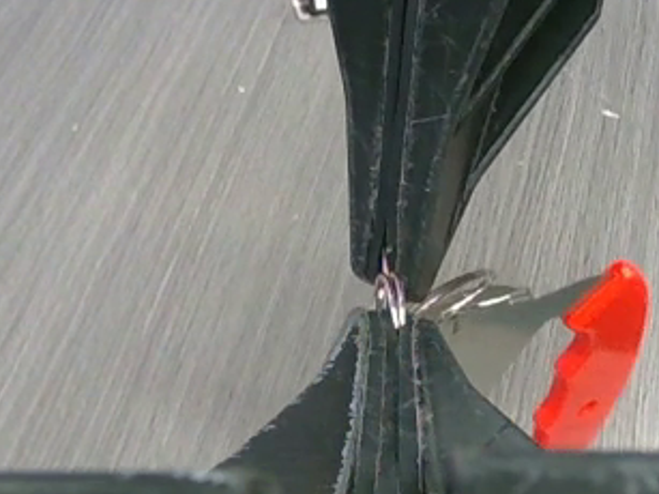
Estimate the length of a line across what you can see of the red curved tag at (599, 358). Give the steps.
Actual size ~ 1.7 cm
Opposite edges: (567, 349), (631, 368)
Size in pixels = sqrt((631 - 567)**2 + (368 - 349)**2) = 67 px
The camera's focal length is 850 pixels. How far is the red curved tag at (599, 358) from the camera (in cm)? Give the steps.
Distance from the camera = focal length * actual size / size in pixels = 850 * 1.7 / 67 = 21.6 cm
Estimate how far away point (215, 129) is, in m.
0.438
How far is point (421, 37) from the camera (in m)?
0.139
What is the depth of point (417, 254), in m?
0.160
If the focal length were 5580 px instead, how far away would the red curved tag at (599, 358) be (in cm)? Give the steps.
Distance from the camera = focal length * actual size / size in pixels = 5580 * 1.7 / 67 = 141.6 cm
